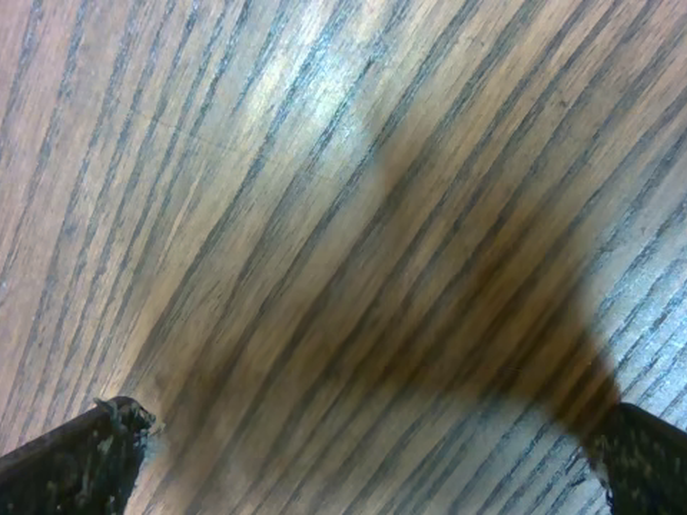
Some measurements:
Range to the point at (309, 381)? 0.103 m
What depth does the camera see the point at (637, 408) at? 0.085 m
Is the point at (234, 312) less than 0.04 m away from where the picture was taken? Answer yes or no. no
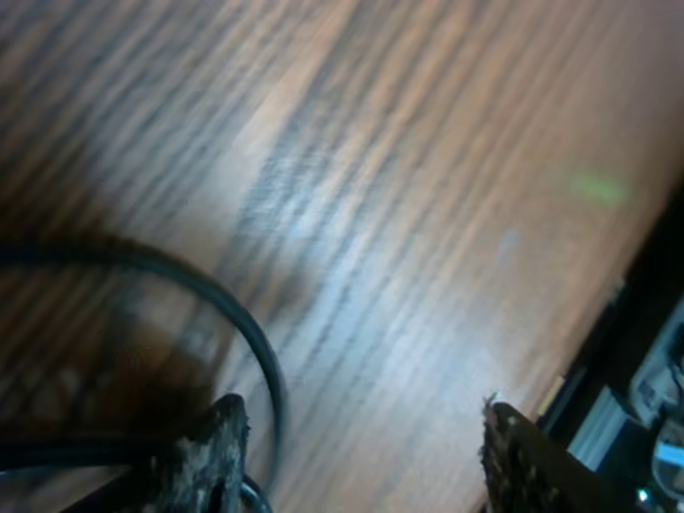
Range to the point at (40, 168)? 0.068 m
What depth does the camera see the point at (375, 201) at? 0.109 m
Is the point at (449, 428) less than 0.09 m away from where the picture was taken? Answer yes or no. no
